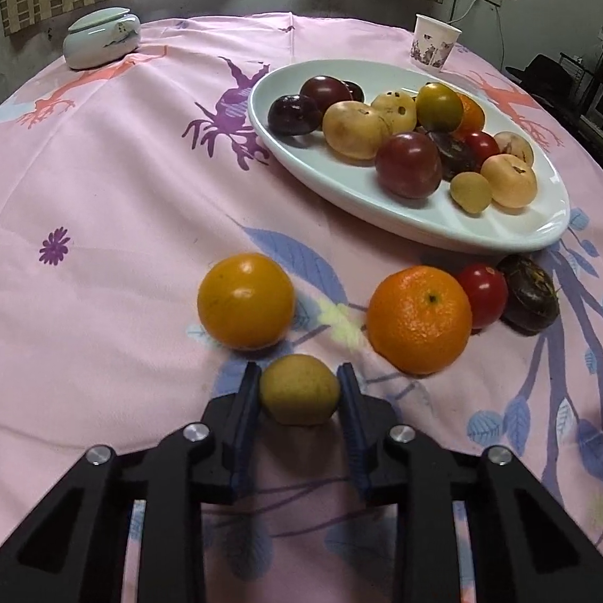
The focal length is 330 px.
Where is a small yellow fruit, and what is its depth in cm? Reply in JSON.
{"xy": [299, 388], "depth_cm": 10.3}
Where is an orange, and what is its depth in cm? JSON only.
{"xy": [419, 319], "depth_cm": 11.6}
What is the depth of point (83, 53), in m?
0.323
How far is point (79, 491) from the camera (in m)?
0.051
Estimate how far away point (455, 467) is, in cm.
6.7
